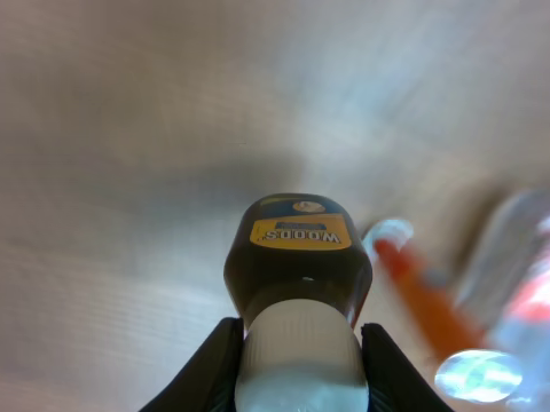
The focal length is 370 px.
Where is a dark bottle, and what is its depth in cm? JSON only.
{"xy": [297, 258], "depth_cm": 11.5}
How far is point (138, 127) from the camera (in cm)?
23.5
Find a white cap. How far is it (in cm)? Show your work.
Location: (303, 375)
Opposite edges: (243, 355), (360, 355)
Apparent span = 360 − 243 = 117 px
Real span ≈ 2.6 cm
Distance from the camera = focal length × real span / apparent span = 370 × 2.6 / 117 = 8.2 cm
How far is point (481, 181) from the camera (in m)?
0.268
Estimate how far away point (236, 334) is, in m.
0.087
